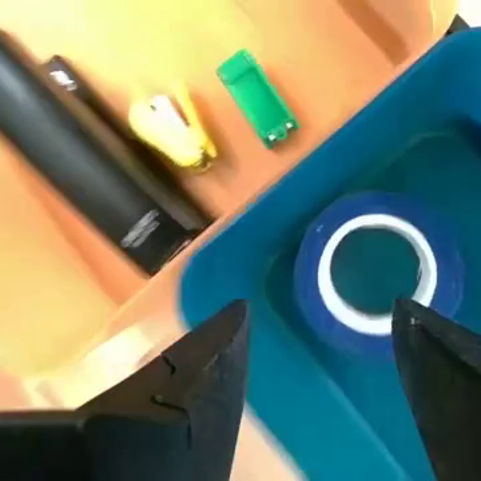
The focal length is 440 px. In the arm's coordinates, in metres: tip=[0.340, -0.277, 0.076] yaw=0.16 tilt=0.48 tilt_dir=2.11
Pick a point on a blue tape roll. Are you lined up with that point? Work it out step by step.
Blue tape roll: at (378, 274)
Where the gripper would land: (340, 303)
Offset right in the picture ≈ 0.015 m
Offset up in the picture ≈ 0.012 m
Picture right, in the arm's axes = (cos(yaw), sin(yaw)) = (cos(0.16), sin(0.16)) = (0.987, 0.159)
Picture up, in the arm's axes = (-sin(yaw), cos(yaw)) = (-0.159, 0.987)
Move = offset right × picture right + offset up × picture up = 0.015 × (0.987, 0.159) + 0.012 × (-0.159, 0.987) = (0.013, 0.014) m
New position = tip + move = (0.340, -0.277) + (0.013, 0.014) = (0.353, -0.263) m
Length of the move = √(0.013² + 0.014²) = 0.019 m
Lined up (within 0.02 m)? 0.019 < 0.02, so yes
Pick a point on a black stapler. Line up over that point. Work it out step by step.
Black stapler: at (64, 147)
Where the gripper would land: (340, 303)
Offset right in the picture ≈ -0.094 m
Offset up in the picture ≈ 0.056 m
Picture right, in the arm's axes = (cos(yaw), sin(yaw)) = (cos(0.16), sin(0.16)) = (0.987, 0.159)
Picture up, in the arm's axes = (-sin(yaw), cos(yaw)) = (-0.159, 0.987)
Move = offset right × picture right + offset up × picture up = -0.094 × (0.987, 0.159) + 0.056 × (-0.159, 0.987) = (-0.102, 0.040) m
New position = tip + move = (0.340, -0.277) + (-0.102, 0.040) = (0.238, -0.237) m
Length of the move = √((-0.102)² + 0.040²) = 0.110 m
Lined up before the move (within 0.02 m)? 0.110 ≥ 0.02, so no
